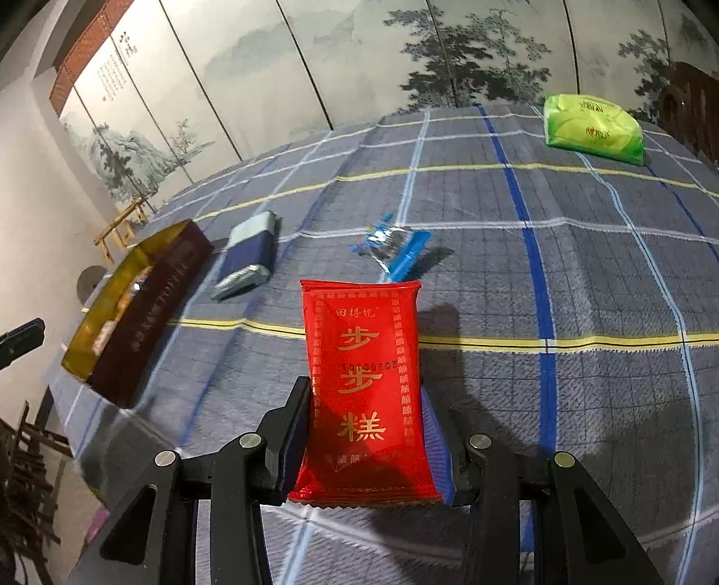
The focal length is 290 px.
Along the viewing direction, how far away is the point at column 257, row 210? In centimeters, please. Estimated at 37.5 cm.
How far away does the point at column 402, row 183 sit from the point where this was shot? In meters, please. About 0.294 m from the camera.
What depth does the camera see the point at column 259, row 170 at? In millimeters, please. The camera is 528 mm from the point at column 259, row 170.
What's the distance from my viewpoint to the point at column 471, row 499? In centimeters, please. It's about 5.8 cm away.
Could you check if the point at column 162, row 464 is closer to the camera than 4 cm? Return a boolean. False
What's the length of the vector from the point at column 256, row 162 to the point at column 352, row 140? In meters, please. Around 0.262 m, point to point.
